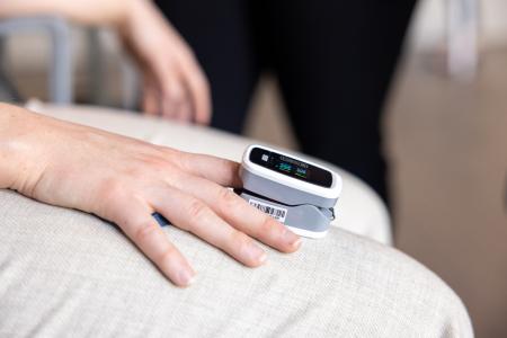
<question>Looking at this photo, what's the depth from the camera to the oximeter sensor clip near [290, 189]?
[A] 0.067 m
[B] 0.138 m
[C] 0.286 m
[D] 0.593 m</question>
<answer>[D] 0.593 m</answer>
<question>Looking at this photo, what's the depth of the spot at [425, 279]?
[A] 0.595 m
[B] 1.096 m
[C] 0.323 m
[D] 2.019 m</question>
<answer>[A] 0.595 m</answer>
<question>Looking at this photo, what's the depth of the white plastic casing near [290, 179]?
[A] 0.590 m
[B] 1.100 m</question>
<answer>[A] 0.590 m</answer>
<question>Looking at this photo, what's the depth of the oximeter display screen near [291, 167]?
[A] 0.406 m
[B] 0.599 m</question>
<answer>[B] 0.599 m</answer>
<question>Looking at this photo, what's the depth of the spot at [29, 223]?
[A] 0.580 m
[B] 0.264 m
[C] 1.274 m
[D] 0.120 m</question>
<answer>[A] 0.580 m</answer>
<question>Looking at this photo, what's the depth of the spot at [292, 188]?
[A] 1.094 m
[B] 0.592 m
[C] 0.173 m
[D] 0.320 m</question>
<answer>[B] 0.592 m</answer>
